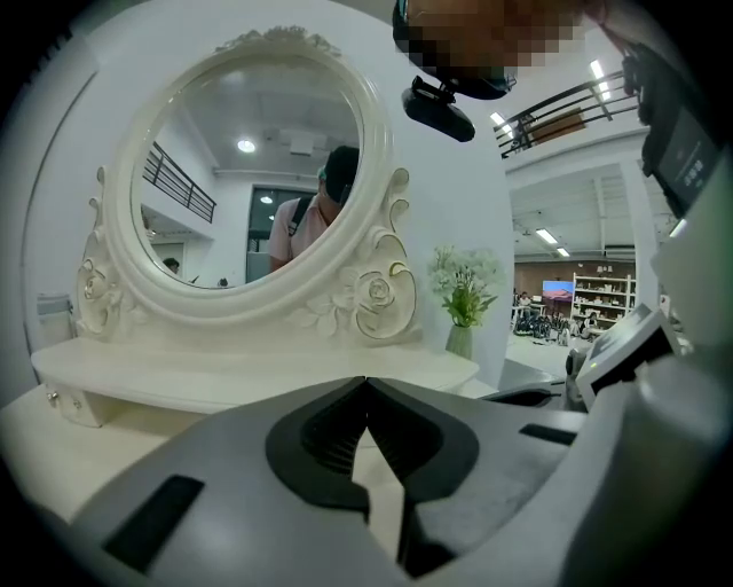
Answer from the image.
Looking at pixel (393, 317) and pixel (361, 227), what sits nearer the lens is pixel (361, 227).
Pixel (459, 339) appears at a camera distance of 30.8 cm.
The camera depth at pixel (235, 373) is 17.8 cm.
The estimated depth of pixel (381, 290) from the camera is 26.9 cm.
The camera depth at pixel (433, 281) is 26.3 cm.
Pixel (215, 381) sits 15.1 cm from the camera.
The Euclidean distance from pixel (393, 317) to pixel (235, 373) measures 25.4 cm.
As the crow flies, pixel (433, 281) to pixel (215, 381) is 32.5 cm.
